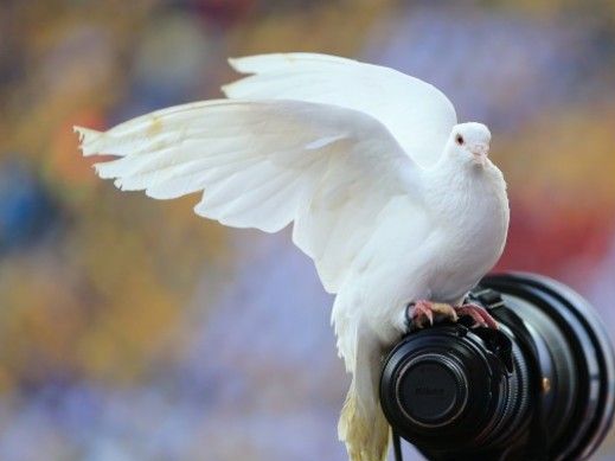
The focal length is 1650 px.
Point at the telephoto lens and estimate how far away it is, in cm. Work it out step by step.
Pixel: (506, 378)
Edges: (383, 404), (613, 354)
Apparent span = √((613 − 383)² + (404 − 354)²) = 235 px
Actual span ≈ 17.5 cm
Distance from the camera = focal length × actual span / apparent span = 1650 × 17.5 / 235 = 122.9 cm
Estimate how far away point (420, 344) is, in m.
1.143
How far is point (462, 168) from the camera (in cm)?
118.8
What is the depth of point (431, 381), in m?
1.126
